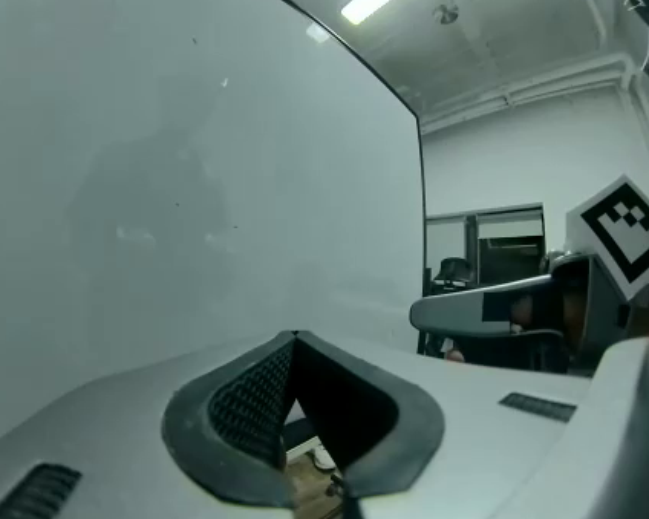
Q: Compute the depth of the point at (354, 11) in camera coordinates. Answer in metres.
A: Roughly 1.328 m from the viewpoint.
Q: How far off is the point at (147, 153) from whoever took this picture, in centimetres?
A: Maybe 17.5 cm.
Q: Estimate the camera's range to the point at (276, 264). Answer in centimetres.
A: Looks like 29.8 cm.
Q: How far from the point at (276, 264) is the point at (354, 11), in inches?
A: About 94.9 in.
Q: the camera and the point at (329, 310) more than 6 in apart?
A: yes
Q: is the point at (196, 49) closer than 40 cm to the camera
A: yes
